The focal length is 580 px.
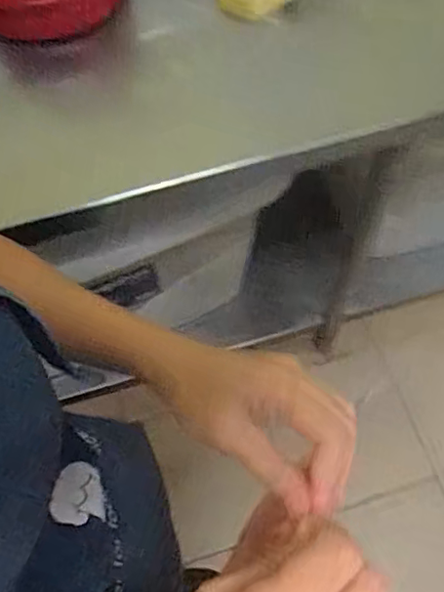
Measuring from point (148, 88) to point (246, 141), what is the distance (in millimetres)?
140

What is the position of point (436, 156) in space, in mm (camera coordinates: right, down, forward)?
(330, -214, 880)

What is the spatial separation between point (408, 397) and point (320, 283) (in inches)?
17.65

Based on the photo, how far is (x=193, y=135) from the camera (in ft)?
2.500

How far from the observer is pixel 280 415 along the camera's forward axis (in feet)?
0.879

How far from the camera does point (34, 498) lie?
26.8 cm

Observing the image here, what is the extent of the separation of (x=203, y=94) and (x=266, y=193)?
0.470 ft

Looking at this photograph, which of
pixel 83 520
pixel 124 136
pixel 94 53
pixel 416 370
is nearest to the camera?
pixel 83 520

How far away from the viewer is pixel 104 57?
0.597 meters

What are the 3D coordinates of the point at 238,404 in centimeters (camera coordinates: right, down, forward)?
(0.8, 5.0, 27.5)

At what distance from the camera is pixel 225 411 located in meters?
0.279

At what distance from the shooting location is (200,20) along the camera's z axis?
0.633m

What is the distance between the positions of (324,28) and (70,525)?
51.9 cm

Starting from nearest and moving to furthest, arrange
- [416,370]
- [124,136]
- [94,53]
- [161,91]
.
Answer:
[94,53], [161,91], [124,136], [416,370]

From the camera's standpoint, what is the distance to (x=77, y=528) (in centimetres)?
32.2

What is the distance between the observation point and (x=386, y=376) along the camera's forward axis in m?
1.379

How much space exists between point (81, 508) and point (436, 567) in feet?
3.536

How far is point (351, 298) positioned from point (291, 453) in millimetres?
958

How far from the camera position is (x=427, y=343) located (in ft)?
4.460

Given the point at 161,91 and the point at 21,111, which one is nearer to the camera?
the point at 161,91

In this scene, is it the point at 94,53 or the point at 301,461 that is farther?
the point at 94,53

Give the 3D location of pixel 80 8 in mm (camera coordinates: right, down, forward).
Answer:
(-143, -291, 569)
